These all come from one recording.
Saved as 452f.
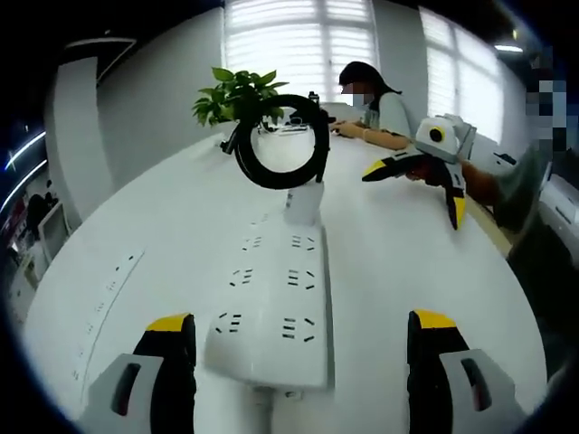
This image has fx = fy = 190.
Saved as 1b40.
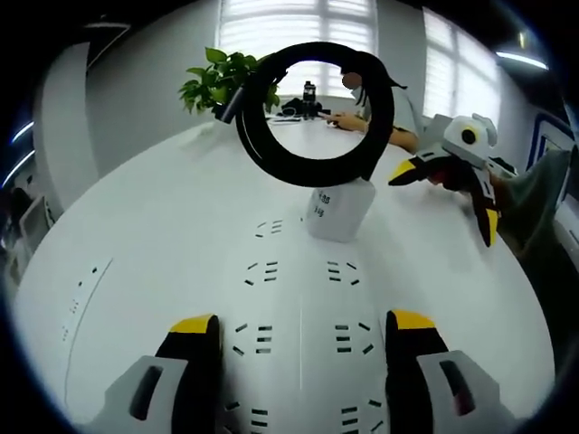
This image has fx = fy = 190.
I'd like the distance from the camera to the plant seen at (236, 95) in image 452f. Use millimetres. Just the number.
542
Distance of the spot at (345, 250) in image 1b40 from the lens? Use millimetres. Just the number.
145
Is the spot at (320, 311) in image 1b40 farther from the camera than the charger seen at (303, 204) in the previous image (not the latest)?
no
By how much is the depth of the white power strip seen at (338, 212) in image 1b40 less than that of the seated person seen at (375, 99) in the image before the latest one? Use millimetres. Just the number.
527
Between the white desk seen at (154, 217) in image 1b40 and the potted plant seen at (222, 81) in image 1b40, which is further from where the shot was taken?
potted plant
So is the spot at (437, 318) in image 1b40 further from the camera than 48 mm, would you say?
yes
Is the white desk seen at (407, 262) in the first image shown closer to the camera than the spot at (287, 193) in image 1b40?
yes
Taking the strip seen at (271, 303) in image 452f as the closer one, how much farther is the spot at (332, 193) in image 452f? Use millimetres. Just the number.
199
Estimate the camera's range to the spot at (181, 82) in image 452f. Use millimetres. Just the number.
1480
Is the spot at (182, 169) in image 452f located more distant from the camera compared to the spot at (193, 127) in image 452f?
no
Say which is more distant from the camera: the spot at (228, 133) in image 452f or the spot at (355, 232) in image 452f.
spot at (228, 133) in image 452f
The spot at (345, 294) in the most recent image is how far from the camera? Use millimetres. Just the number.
110
